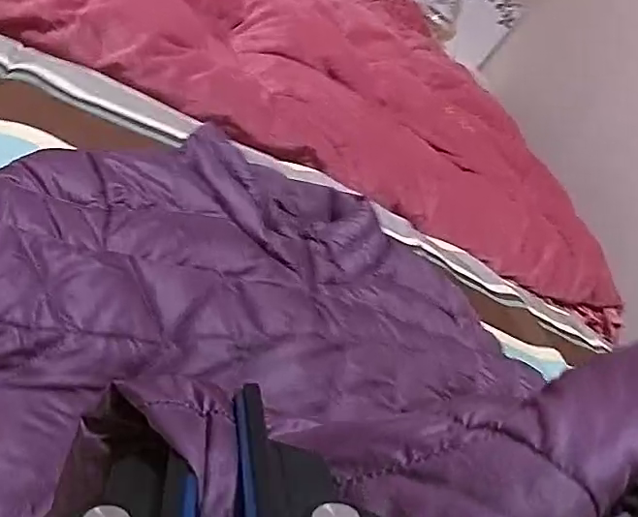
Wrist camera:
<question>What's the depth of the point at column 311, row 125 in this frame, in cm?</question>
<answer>69.7</answer>
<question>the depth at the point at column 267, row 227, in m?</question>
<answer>0.403</answer>
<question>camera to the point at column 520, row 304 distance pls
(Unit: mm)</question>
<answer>687</answer>
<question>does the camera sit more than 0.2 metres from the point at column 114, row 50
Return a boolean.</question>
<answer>True</answer>
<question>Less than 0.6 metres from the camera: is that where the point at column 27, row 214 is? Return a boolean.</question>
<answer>True</answer>
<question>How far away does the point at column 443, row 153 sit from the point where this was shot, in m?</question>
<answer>1.018</answer>
